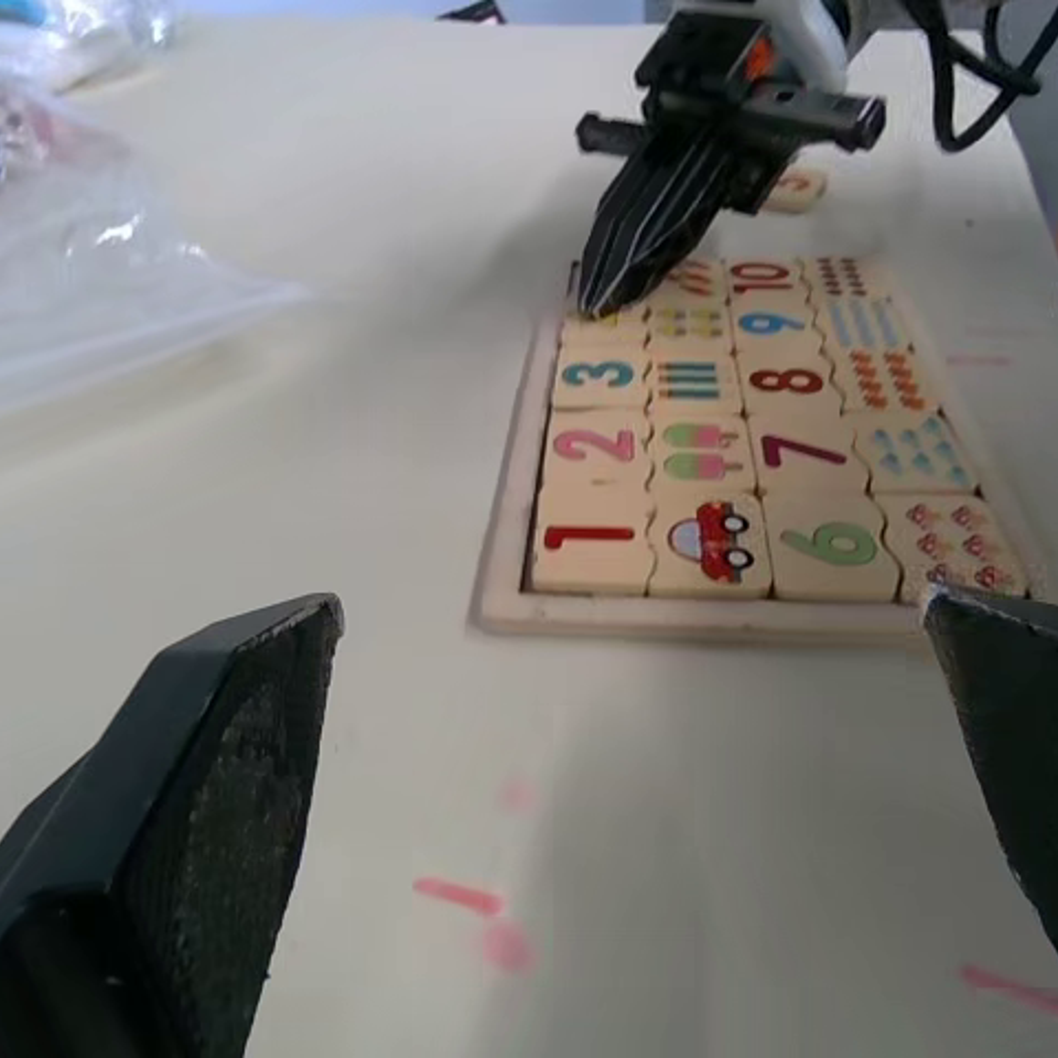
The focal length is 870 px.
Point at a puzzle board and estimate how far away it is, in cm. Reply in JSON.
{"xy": [741, 461], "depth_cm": 23.0}
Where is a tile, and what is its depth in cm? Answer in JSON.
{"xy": [829, 556], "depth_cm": 20.2}
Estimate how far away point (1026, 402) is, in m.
0.259
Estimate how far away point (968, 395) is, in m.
0.261
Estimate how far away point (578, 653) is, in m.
0.187
